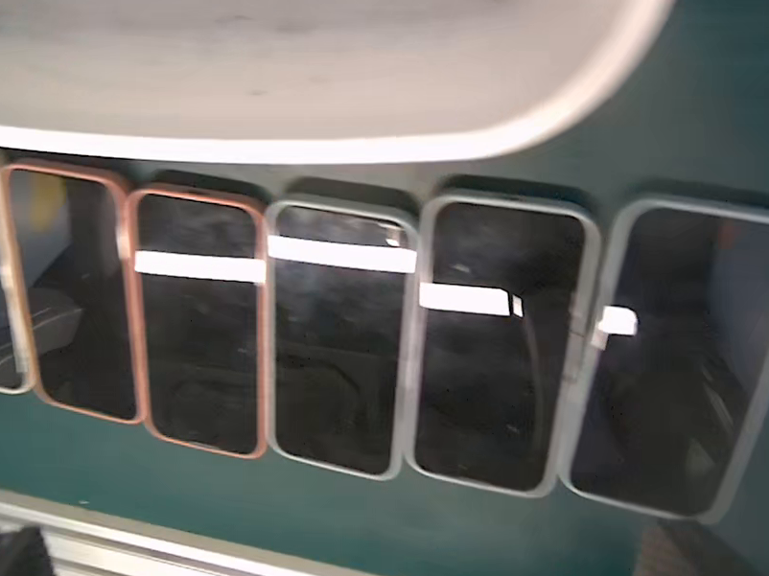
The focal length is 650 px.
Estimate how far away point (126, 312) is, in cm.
35.1
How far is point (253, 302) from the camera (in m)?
0.330
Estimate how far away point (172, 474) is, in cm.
39.5
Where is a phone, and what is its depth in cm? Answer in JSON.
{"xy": [197, 263], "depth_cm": 33.0}
